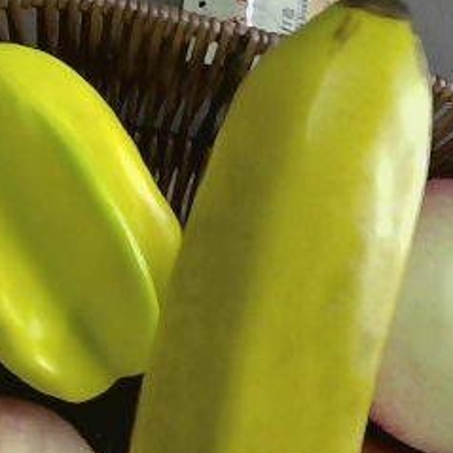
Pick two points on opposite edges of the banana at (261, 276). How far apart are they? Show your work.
Physical size ≈ 3.2 cm
Edge pixels: (180, 257), (394, 307)
Size in pixels = √((394 - 180)² + (307 - 257)²) = 220 px
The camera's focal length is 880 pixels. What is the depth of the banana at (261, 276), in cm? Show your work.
Distance = focal length · physical size / size in pixels = 880 · 3.2 / 220 = 12.8 cm
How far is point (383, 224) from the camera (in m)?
0.12
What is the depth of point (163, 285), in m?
0.22
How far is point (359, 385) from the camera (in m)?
0.12
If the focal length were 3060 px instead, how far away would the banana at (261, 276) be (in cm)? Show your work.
Distance = focal length · physical size / size in pixels = 3060 · 3.2 / 220 = 44.5 cm
